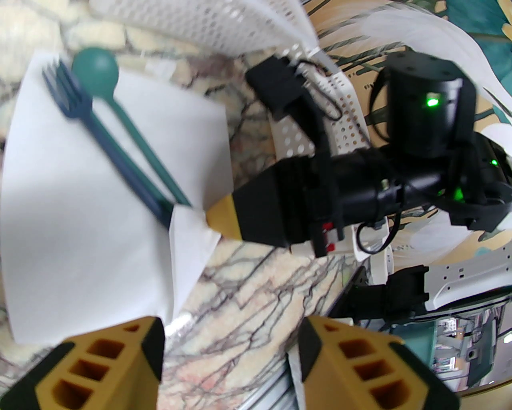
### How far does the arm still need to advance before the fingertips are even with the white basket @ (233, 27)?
20.7 centimeters more.

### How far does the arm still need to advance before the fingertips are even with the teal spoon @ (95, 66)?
11.8 centimeters more.

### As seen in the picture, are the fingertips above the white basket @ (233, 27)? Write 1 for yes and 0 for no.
0.

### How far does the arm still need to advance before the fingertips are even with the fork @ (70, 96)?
10.3 centimeters more.

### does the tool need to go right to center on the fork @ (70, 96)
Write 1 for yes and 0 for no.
0

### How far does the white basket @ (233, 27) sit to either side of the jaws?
Roughly 1.5 centimeters to the right.

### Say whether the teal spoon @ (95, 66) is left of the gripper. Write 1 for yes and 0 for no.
1

